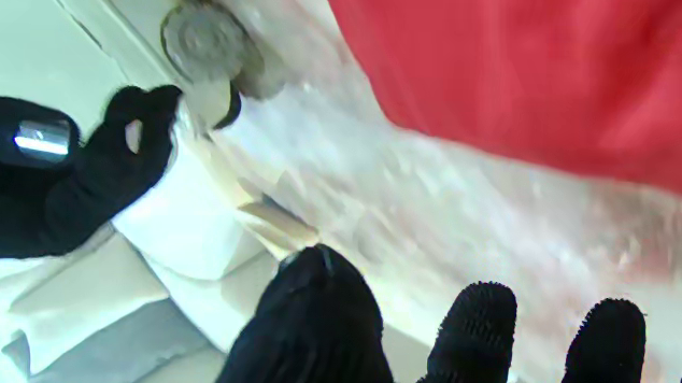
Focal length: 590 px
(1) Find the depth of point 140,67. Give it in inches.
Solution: 20.9 in
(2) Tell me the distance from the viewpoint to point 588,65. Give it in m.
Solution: 0.149 m
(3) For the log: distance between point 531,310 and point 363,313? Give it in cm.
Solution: 32.7 cm
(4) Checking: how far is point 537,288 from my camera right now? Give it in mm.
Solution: 346 mm
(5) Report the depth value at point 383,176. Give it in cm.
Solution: 43.0 cm
